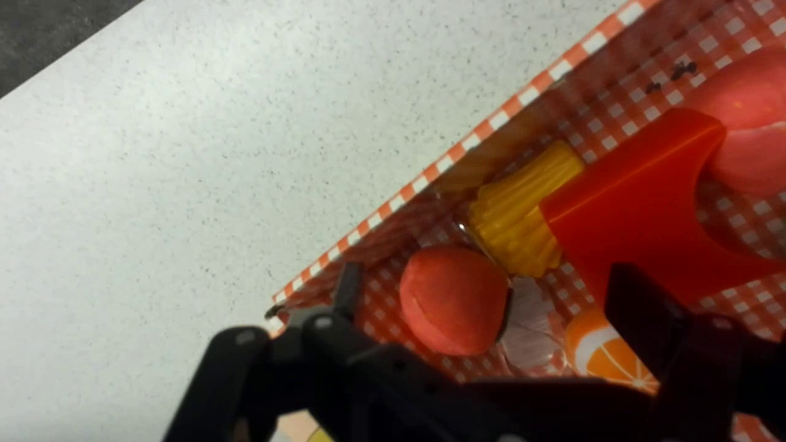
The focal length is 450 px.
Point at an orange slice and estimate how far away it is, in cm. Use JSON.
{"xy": [605, 353], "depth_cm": 20.3}
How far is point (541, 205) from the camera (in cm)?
19.4
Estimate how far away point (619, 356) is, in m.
0.201
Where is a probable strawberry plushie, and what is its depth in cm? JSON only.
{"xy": [455, 301], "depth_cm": 19.1}
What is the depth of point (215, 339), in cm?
10.9
